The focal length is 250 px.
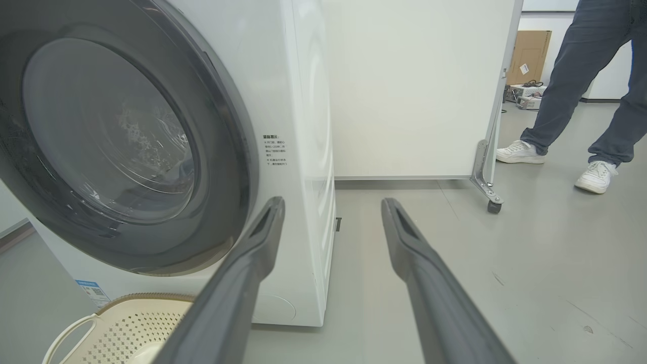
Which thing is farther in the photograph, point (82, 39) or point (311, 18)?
point (311, 18)

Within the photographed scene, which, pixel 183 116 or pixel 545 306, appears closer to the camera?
pixel 183 116

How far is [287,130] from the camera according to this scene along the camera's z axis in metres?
0.32

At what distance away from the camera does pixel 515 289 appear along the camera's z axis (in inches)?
23.37

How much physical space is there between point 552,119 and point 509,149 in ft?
0.69

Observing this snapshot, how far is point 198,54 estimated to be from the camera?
0.835 feet

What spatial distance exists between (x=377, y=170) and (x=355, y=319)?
58.0 cm

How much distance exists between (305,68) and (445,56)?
651 mm

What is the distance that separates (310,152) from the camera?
38.7 centimetres

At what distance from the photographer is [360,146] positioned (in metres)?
0.95

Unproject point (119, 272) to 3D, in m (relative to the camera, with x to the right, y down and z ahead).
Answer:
(-0.409, 0.184, 0.493)

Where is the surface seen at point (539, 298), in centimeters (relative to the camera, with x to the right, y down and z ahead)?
(52.0, 27.7, 56.8)

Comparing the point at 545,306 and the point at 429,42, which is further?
the point at 429,42

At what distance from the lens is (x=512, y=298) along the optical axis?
0.57m

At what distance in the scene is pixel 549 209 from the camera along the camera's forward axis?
33.89 inches

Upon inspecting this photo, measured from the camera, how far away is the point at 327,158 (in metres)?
0.59

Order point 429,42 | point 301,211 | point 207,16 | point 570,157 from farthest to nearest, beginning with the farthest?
point 570,157 > point 429,42 > point 301,211 > point 207,16

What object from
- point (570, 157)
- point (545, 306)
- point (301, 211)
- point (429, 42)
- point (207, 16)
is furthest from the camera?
point (570, 157)

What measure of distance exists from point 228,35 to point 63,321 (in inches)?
31.05

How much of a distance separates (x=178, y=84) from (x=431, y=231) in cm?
79.0

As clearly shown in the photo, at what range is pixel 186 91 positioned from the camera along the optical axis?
0.28m

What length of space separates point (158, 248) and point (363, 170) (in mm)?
747

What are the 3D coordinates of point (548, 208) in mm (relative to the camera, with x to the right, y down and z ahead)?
(816, 96, 861)
